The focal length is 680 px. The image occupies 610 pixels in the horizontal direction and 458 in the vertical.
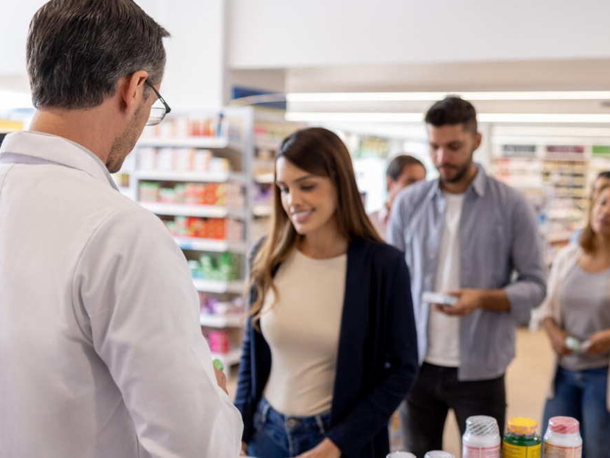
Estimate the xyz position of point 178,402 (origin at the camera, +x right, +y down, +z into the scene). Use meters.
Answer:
(-0.18, 0.24, 0.94)

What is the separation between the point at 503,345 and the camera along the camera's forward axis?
2710 mm

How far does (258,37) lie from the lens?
5.97m

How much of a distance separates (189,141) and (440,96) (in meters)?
4.19

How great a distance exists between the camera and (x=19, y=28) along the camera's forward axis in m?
6.33

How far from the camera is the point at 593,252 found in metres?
3.38

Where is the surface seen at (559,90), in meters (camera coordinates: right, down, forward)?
(2.73, -1.49, 7.37)

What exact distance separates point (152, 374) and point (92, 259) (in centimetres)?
18

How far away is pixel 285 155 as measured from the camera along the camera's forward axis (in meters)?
2.09

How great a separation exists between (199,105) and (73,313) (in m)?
5.52

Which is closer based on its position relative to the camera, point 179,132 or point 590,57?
point 590,57

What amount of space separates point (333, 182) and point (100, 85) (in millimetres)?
1128

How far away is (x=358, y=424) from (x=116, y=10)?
1317 millimetres

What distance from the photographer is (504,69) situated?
5768 millimetres

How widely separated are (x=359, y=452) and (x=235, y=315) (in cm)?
433

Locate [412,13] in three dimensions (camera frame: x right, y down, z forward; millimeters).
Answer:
(848, -1707, 5408)

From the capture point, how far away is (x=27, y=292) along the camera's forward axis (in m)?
0.93

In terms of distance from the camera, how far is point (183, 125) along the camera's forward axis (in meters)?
6.17

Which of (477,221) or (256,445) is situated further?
(477,221)

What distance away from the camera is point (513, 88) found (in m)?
7.63

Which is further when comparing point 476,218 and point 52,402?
point 476,218

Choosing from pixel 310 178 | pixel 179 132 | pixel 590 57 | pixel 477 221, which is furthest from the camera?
pixel 179 132

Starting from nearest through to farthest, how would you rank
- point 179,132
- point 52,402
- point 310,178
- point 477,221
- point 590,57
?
1. point 52,402
2. point 310,178
3. point 477,221
4. point 590,57
5. point 179,132
